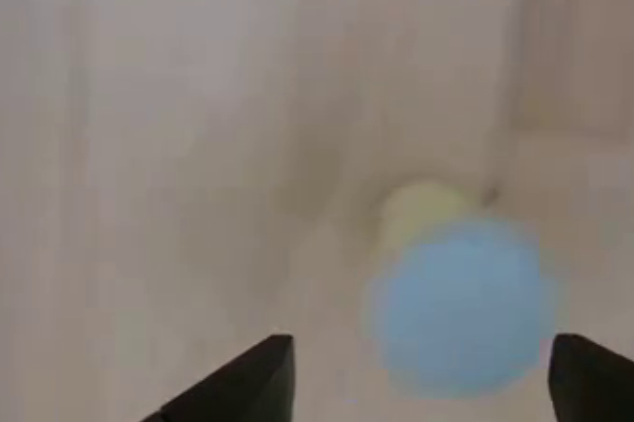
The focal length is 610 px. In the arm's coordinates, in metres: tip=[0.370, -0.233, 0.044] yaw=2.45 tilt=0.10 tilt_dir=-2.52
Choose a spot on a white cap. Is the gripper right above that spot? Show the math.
White cap: at (458, 307)
Spot straight below the gripper: (399, 291)
Offset right in the image ≈ 0.003 m
Offset up in the image ≈ 0.018 m (measured parallel to the ground, though from here the point appears below the landing spot)
Image right, in the arm's axes = (cos(yaw), sin(yaw)) = (cos(2.45), sin(2.45)) = (-0.770, 0.638)
Image up, in the arm's axes = (-sin(yaw), cos(yaw)) = (-0.638, -0.770)
Move = offset right × image right + offset up × image up = 0.003 × (-0.770, 0.638) + 0.018 × (-0.638, -0.770) = (-0.014, -0.012) m
New position = tip + move = (0.370, -0.233) + (-0.014, -0.012) = (0.356, -0.245) m
Length of the move = √((-0.014)² + (-0.012)²) = 0.018 m
Lined up (within 0.02 m)? 0.018 < 0.02, so yes
